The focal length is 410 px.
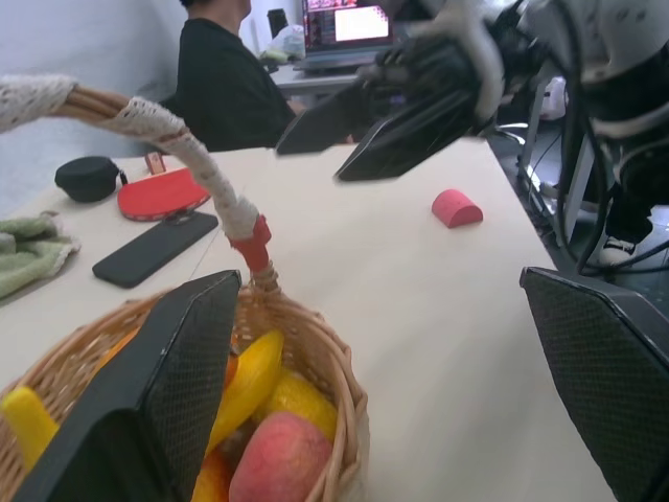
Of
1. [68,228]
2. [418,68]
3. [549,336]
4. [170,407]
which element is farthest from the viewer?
[68,228]

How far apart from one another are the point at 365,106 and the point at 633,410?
8.42 inches

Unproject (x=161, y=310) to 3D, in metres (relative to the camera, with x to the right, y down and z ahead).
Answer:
(-0.031, 0.010, 0.074)

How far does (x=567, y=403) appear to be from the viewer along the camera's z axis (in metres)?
0.09

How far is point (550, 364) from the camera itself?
0.303ft

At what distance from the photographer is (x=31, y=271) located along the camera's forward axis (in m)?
0.52

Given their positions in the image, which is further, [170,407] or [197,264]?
[197,264]

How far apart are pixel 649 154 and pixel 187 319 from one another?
338mm

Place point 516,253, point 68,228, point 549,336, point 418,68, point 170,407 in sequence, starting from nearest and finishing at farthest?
point 170,407 → point 549,336 → point 418,68 → point 516,253 → point 68,228

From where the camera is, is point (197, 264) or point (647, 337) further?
point (197, 264)

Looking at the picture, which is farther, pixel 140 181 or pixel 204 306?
pixel 140 181

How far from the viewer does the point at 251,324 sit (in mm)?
300

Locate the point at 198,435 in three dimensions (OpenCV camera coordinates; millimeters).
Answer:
(-24, 32, 72)

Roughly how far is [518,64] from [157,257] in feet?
1.54

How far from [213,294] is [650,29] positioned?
29.4 cm

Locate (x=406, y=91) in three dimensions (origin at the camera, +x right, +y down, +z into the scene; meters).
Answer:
(0.037, -0.082, 0.209)

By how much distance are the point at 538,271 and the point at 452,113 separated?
0.12 m

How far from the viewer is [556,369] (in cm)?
8.8

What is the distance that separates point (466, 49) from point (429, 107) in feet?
0.11

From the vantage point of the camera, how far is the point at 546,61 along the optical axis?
23.1 cm

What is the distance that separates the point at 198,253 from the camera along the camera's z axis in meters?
0.54

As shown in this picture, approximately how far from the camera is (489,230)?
512 mm

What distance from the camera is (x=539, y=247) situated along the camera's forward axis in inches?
18.63
